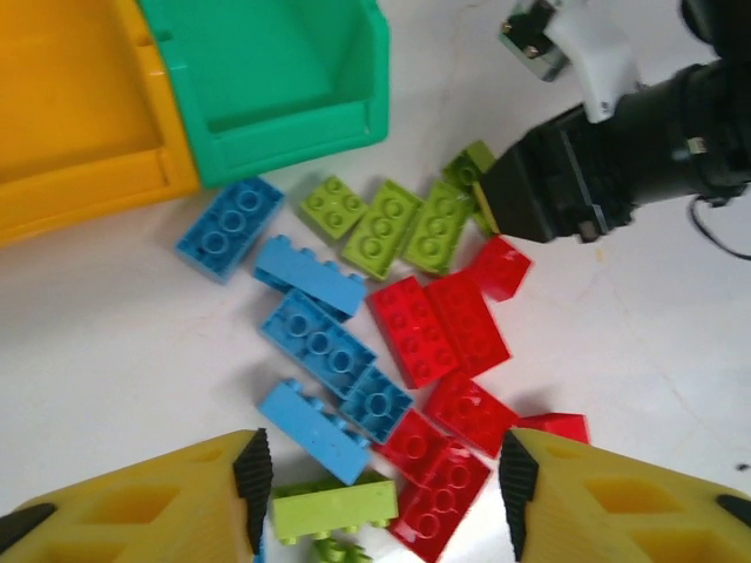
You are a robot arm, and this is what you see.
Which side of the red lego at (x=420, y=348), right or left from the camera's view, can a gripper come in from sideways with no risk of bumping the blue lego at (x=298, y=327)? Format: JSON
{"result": "right"}
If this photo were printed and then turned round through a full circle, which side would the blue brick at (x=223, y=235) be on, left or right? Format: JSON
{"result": "left"}
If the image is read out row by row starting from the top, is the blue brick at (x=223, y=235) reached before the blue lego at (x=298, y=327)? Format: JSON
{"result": "yes"}
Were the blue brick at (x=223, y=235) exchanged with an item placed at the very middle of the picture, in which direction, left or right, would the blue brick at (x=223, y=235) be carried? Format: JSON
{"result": "right"}
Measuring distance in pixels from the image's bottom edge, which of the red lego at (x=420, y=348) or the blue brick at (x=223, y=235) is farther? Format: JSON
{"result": "the blue brick"}
